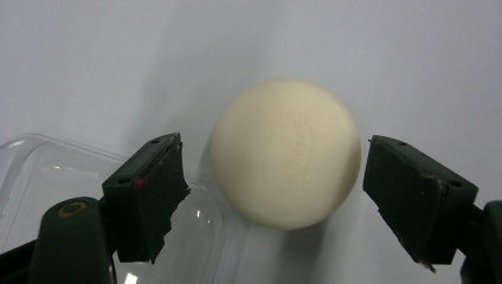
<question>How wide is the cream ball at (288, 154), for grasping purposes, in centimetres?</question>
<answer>Approximately 6.2 centimetres.</answer>
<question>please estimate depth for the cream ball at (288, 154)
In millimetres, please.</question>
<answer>About 106 millimetres from the camera.</answer>
